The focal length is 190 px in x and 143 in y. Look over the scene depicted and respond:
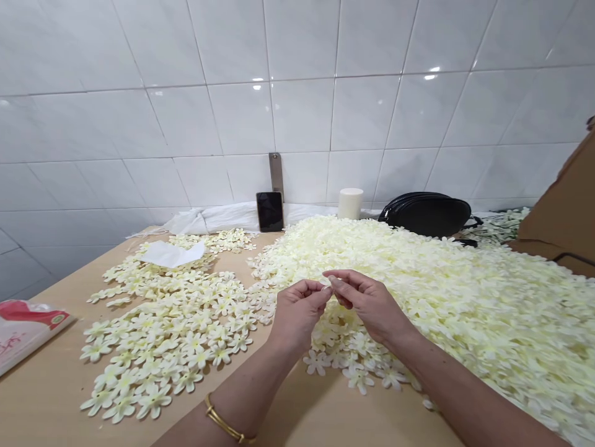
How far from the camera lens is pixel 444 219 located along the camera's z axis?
0.531m

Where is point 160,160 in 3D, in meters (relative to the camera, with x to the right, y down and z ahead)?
(-0.402, -0.245, 0.555)

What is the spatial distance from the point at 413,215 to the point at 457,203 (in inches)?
4.77

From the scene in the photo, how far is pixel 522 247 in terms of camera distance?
46.5cm

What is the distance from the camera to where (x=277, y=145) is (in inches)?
21.02

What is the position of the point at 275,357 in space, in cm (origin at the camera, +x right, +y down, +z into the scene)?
(-2.2, 17.8, 19.3)

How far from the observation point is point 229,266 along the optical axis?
44.9 cm

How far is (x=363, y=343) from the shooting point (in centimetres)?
26.7

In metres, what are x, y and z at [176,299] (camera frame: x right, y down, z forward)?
(-0.214, 0.177, 0.332)

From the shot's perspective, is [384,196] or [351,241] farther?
[384,196]

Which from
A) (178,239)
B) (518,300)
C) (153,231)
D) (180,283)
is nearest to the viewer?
(518,300)

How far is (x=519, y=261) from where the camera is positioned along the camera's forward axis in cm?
41.7

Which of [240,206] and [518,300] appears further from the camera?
[240,206]

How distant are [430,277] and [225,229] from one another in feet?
1.716

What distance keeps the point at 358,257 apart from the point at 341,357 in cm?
18.9

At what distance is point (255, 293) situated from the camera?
1.202 ft

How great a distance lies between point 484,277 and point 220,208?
0.630 metres

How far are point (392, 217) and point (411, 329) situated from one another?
362mm

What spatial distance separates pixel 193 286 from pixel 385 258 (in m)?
0.362

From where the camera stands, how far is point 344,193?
1.752 ft

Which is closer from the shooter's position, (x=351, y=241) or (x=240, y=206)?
(x=351, y=241)

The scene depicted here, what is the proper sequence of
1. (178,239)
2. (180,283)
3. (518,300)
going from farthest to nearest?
(178,239) > (180,283) > (518,300)

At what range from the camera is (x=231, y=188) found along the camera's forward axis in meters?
0.605
